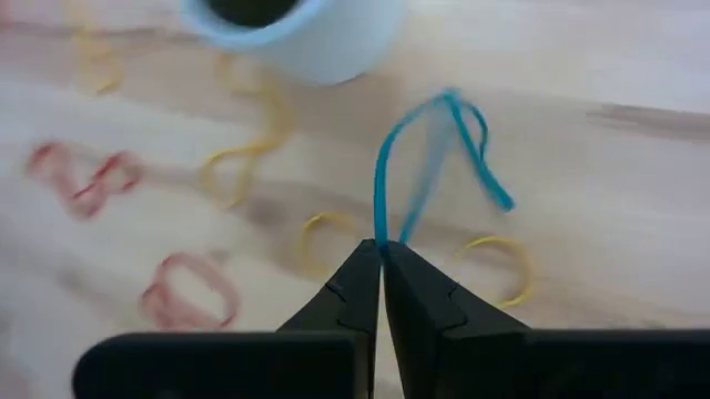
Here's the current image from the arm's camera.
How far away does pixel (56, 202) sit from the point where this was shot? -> 313 mm or so.
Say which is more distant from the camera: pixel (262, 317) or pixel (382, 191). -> I'd go with pixel (262, 317).
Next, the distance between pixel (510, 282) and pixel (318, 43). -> About 152 mm, straight-line.
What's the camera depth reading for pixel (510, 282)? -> It's 186 mm away.
